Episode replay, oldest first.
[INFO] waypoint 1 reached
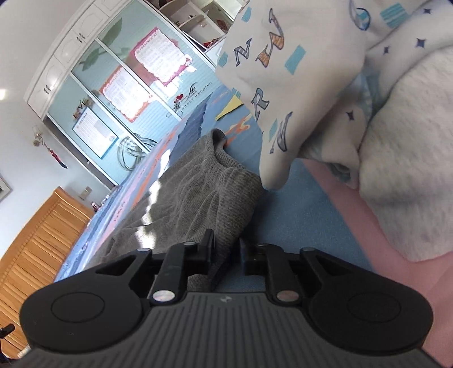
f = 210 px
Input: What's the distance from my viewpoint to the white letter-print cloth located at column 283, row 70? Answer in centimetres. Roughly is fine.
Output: I'd say 8 centimeters.
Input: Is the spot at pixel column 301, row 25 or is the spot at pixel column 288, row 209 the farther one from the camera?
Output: The more distant is the spot at pixel column 288, row 209.
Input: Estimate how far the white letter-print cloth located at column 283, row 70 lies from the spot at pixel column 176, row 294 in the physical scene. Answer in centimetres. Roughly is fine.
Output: roughly 10 centimeters
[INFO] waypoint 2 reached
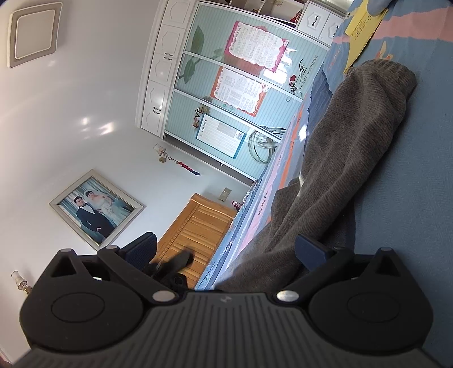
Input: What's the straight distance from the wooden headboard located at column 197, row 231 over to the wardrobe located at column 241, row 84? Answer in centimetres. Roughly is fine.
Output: Approximately 175 centimeters.
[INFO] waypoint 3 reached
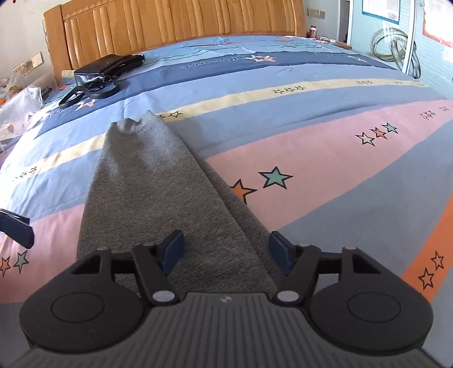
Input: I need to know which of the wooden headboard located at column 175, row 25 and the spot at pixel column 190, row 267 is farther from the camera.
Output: I think the wooden headboard located at column 175, row 25.
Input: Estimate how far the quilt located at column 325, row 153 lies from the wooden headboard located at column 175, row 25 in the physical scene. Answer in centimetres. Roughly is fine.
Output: My estimate is 122 centimeters.
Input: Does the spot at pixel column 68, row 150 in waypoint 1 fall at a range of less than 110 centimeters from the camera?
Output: nope
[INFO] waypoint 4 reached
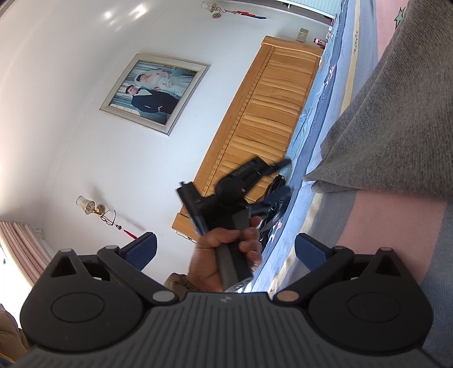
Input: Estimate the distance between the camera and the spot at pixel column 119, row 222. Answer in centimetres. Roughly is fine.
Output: Maybe 163 centimeters.
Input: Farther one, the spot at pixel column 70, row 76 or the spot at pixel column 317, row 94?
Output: Farther: the spot at pixel column 70, row 76
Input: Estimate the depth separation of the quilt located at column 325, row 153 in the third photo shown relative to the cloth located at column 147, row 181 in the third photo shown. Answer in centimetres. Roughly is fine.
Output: I'd say 4 centimeters.
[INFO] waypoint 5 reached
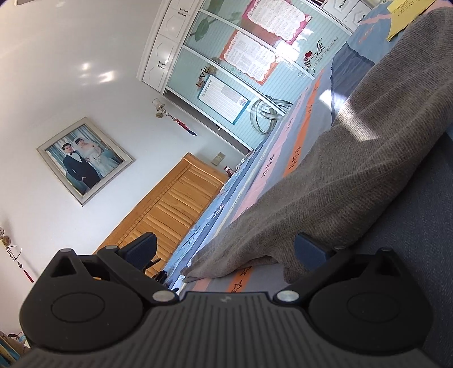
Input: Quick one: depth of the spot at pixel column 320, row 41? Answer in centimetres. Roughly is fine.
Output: Its depth is about 170 centimeters.
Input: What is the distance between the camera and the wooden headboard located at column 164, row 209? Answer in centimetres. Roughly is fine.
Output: About 183 centimeters.
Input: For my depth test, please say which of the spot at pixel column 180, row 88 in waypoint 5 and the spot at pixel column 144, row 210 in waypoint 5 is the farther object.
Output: The more distant is the spot at pixel column 180, row 88 in waypoint 5.
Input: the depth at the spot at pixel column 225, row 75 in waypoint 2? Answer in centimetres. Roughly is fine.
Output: Depth: 234 centimeters.
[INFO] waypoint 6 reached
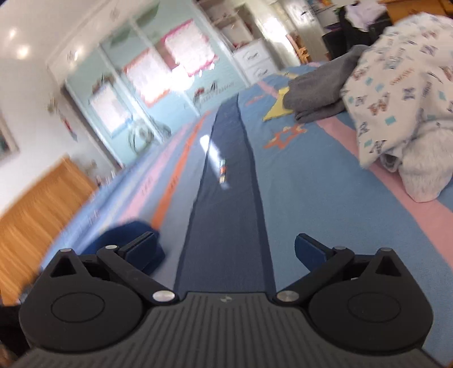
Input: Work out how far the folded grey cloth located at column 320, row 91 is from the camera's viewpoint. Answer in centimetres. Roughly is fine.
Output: Roughly 41 centimeters.
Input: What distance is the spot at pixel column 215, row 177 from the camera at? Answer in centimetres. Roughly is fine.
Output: Roughly 49 centimeters from the viewpoint.
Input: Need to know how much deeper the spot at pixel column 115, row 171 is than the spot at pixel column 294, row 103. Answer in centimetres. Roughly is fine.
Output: 227 centimeters, approximately.
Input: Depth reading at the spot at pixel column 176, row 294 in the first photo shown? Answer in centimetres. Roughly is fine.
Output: Roughly 6 centimeters from the viewpoint.
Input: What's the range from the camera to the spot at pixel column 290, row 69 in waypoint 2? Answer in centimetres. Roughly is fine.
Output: I'd say 201 centimeters.
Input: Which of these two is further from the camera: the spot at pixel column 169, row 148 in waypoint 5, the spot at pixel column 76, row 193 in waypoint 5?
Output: The spot at pixel column 169, row 148 in waypoint 5 is farther.
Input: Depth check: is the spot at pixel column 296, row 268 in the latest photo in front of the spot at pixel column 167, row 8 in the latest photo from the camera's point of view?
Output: yep
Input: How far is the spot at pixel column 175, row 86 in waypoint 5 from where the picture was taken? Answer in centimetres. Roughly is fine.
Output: The spot at pixel column 175, row 86 in waypoint 5 sits about 281 centimeters away.
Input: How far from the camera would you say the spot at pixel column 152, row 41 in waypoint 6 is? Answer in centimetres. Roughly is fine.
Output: Its depth is about 205 centimeters.
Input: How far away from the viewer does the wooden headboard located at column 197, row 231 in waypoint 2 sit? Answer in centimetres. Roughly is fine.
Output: 206 centimeters.
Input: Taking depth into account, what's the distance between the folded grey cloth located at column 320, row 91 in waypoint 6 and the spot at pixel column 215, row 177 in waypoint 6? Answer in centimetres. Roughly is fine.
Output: About 32 centimeters, straight-line.
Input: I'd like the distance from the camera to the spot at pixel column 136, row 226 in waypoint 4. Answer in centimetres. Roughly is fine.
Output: Its depth is about 161 centimeters.
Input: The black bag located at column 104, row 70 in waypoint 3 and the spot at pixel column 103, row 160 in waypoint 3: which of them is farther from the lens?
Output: My answer is the black bag located at column 104, row 70 in waypoint 3.
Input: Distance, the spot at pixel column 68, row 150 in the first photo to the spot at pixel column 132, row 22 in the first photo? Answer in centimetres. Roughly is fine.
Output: Somewhere around 188 centimeters.
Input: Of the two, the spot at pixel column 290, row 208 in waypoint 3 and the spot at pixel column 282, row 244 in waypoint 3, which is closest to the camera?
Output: The spot at pixel column 282, row 244 in waypoint 3.
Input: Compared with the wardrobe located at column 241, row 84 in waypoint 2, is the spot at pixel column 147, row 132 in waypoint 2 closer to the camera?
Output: nope
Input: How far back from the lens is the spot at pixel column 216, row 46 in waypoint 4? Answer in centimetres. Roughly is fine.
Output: About 181 centimeters.
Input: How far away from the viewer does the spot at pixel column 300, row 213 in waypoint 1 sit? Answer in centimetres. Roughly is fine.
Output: About 14 centimeters.
